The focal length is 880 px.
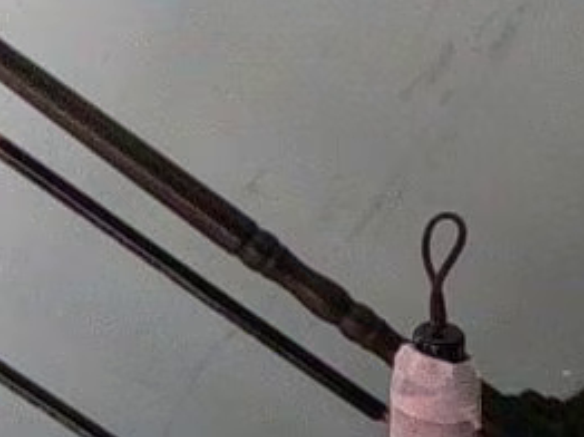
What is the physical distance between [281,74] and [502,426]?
0.224 m

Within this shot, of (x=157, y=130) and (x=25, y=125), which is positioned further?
(x=25, y=125)

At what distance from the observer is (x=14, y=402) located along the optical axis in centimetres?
73.5

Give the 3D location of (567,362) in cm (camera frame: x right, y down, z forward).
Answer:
(15.7, 8.2, 48.6)

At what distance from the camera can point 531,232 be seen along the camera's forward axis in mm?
442

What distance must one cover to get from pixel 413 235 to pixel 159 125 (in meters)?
0.152

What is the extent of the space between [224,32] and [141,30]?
4.7 centimetres

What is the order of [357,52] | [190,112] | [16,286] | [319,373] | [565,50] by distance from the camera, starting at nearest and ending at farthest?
1. [319,373]
2. [565,50]
3. [357,52]
4. [190,112]
5. [16,286]

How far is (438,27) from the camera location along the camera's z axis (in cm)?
39.5

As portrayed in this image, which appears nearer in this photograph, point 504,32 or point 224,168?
point 504,32

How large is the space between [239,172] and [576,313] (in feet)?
0.657

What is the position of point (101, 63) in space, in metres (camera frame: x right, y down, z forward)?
(-0.100, -0.082, 0.483)

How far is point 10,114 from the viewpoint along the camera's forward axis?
1.743ft

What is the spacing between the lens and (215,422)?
0.651m

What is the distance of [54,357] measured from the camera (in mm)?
673

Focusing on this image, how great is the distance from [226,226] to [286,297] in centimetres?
26.2

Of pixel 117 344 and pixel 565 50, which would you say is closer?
pixel 565 50

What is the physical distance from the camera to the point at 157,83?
0.477 m

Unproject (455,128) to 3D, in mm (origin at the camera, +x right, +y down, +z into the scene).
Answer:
(80, -44, 423)

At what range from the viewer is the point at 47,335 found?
2.159ft

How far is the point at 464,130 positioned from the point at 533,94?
0.040 meters

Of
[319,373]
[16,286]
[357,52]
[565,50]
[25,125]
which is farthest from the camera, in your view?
[16,286]

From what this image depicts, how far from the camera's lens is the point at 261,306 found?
1.818 ft
